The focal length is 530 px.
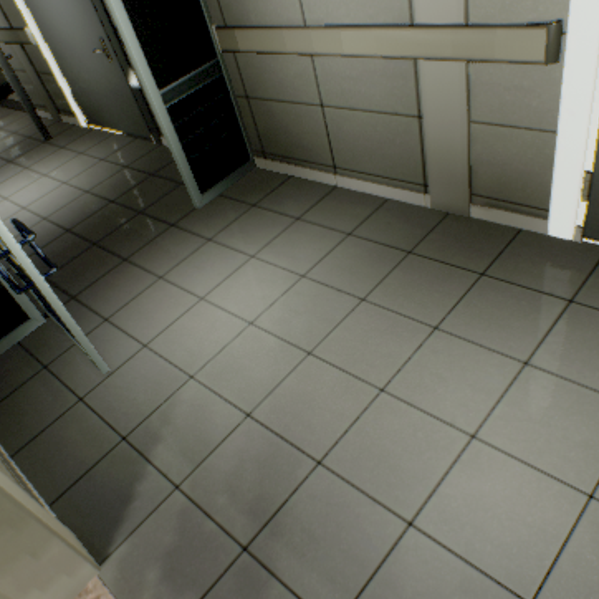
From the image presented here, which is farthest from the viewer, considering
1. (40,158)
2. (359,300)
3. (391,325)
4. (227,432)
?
(40,158)

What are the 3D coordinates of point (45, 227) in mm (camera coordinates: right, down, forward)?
(-2404, -669, 5004)

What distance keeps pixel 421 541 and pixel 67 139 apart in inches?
255

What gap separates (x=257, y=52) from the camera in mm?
3918

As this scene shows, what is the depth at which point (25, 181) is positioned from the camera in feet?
19.7

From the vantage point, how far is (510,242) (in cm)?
329

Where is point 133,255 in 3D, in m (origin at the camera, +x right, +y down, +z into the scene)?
(-1.33, -0.34, 4.24)

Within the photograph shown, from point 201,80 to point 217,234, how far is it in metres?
1.20

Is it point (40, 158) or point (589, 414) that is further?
point (40, 158)

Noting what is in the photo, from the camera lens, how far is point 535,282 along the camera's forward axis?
2989mm

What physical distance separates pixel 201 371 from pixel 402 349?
1.17 m

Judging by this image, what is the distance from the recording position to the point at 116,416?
297 centimetres

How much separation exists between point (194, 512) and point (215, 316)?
134cm

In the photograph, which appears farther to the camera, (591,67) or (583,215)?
(583,215)

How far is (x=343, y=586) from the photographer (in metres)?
2.01

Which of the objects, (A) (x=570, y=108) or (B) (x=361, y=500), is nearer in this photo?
(B) (x=361, y=500)

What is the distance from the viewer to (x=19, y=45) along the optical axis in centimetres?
668

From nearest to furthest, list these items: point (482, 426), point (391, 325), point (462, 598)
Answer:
1. point (462, 598)
2. point (482, 426)
3. point (391, 325)

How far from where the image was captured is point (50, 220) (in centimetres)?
508

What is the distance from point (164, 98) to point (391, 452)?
3089 millimetres

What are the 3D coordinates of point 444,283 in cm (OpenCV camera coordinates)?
(85, -9, 315)

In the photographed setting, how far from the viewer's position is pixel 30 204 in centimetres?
549

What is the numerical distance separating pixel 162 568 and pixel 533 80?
295cm
